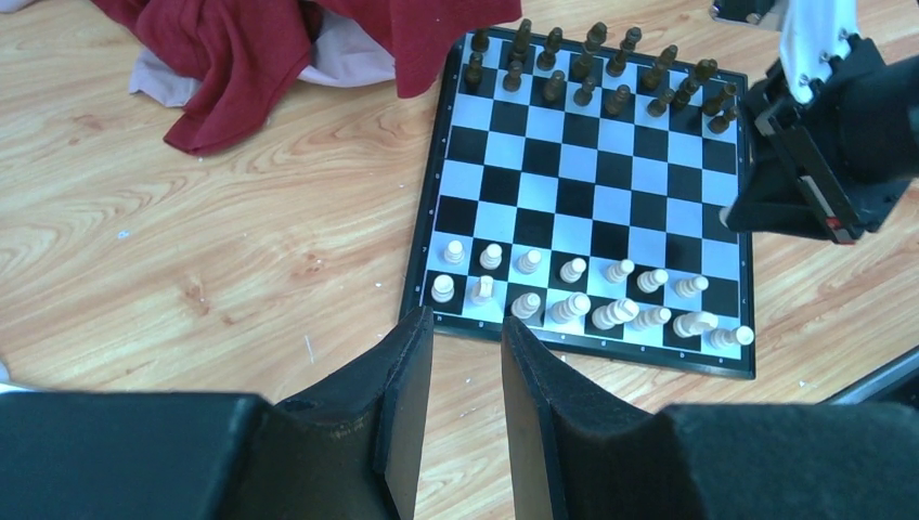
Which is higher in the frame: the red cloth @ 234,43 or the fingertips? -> the red cloth @ 234,43
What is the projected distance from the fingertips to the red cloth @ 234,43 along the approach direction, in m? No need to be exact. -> 0.25 metres
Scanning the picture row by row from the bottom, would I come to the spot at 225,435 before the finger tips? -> yes
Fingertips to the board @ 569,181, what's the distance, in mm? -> 272 millimetres
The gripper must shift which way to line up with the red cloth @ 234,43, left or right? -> left
